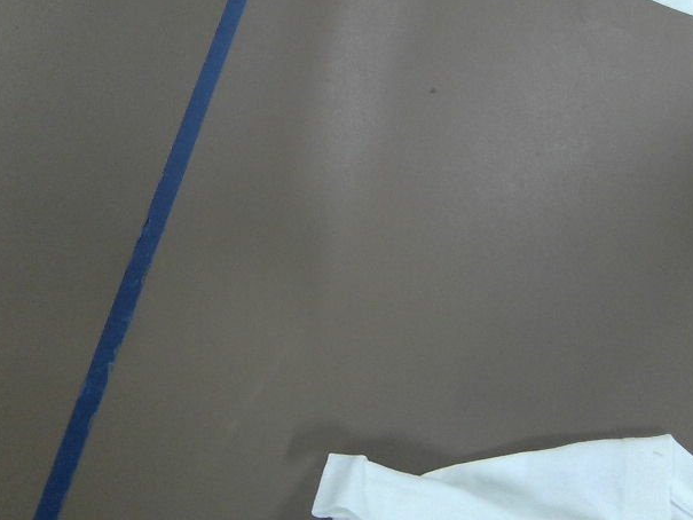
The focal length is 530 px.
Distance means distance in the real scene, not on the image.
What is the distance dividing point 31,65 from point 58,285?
11.6 centimetres

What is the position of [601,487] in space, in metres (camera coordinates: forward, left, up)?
(0.270, -0.129, -0.115)

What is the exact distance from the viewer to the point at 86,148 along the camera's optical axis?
265 mm

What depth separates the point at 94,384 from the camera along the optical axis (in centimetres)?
24.2

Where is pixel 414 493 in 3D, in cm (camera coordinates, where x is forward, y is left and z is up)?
(25.3, -3.2, -11.0)

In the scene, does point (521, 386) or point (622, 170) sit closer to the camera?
point (521, 386)

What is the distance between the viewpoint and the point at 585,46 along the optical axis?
13.14 inches

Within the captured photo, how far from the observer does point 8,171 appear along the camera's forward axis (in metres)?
0.256

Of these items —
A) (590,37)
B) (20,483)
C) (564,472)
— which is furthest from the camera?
(590,37)

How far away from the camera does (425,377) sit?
27.1 centimetres

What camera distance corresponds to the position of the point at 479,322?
0.282 metres

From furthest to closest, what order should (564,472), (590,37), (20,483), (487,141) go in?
1. (590,37)
2. (487,141)
3. (564,472)
4. (20,483)

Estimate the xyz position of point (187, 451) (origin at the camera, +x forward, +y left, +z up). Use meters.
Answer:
(0.243, 0.073, -0.088)

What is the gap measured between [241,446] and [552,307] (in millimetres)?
178

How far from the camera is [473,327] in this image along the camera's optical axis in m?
0.281

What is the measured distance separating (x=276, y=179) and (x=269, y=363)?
9.5 centimetres

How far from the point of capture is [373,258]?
27.9 cm

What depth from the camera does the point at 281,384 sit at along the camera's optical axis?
25.7cm

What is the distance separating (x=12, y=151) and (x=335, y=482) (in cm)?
22.3

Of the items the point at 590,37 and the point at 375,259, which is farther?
the point at 590,37

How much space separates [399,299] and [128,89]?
0.177 m

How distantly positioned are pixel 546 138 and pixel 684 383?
15.7 centimetres

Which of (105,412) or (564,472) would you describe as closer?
(105,412)
